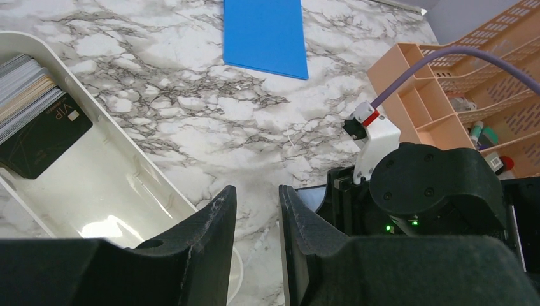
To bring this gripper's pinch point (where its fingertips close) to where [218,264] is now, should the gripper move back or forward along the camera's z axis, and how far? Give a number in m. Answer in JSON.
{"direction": "back", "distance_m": 0.057}

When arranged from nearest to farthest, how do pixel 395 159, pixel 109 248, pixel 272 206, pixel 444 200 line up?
1. pixel 109 248
2. pixel 444 200
3. pixel 395 159
4. pixel 272 206

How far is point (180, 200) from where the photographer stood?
279 millimetres

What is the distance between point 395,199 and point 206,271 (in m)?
0.151

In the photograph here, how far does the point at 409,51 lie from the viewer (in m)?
0.547

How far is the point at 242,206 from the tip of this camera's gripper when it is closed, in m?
0.232

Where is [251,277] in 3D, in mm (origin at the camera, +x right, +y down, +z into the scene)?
(-27, 151, 343)

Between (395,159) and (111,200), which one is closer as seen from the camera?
(395,159)

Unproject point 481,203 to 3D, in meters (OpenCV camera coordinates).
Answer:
(0.123, 0.027, 0.160)

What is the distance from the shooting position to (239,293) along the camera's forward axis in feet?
1.085

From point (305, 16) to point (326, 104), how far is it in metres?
0.219

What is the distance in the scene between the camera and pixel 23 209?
0.916ft

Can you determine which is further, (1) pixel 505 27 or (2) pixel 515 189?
(1) pixel 505 27

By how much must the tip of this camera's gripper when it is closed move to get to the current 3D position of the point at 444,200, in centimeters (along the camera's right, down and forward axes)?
(11.2, 0.8, 1.8)

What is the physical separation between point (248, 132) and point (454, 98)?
0.560 m

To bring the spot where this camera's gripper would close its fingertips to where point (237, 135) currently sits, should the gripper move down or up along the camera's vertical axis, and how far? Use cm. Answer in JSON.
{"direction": "up", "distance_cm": 5.0}

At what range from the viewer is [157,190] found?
0.324m

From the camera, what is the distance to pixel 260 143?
1.383ft

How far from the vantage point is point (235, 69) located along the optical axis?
0.457 meters

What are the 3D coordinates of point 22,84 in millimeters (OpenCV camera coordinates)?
(-250, -72, 273)

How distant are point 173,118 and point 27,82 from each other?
15.4cm

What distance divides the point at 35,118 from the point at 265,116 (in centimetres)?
28.5

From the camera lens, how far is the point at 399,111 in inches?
21.29

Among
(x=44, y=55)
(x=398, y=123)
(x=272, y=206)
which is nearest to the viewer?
(x=44, y=55)

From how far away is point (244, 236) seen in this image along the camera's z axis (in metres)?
0.359

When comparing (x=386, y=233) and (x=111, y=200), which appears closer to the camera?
(x=386, y=233)

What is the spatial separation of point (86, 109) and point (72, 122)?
22 mm
